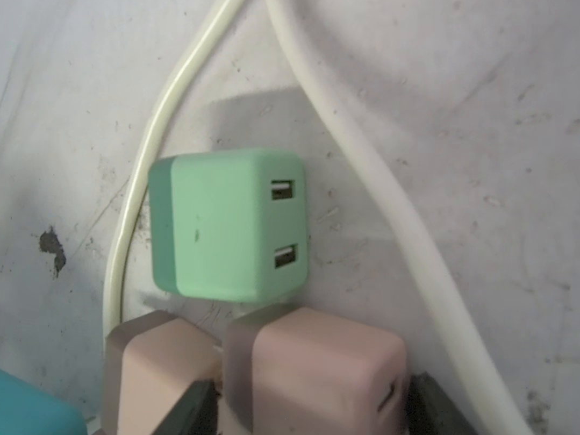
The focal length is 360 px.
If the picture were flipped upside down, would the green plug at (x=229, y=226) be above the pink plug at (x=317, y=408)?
No
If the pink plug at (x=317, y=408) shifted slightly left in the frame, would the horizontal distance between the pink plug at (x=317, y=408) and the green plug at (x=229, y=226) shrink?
Yes
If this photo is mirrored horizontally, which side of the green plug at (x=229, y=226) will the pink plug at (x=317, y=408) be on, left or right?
Left
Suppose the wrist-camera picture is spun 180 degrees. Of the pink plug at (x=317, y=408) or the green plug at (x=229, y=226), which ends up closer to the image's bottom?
The green plug
